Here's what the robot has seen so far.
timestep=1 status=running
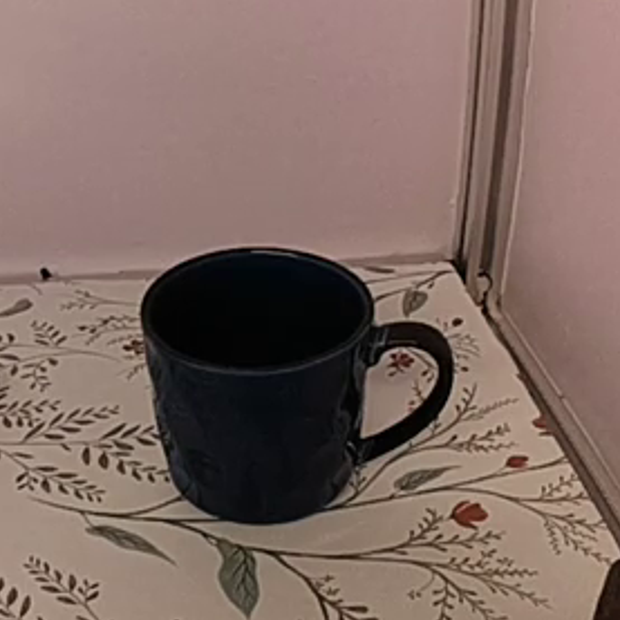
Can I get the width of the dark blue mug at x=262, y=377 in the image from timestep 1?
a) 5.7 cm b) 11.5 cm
b
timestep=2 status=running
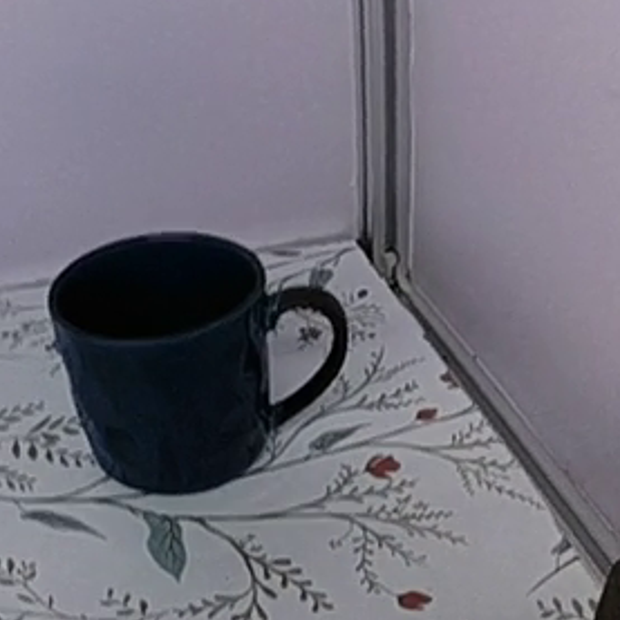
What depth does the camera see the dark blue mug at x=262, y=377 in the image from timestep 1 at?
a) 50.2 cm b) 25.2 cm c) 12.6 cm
b
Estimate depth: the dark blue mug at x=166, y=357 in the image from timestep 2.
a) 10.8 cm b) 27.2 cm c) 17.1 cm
b
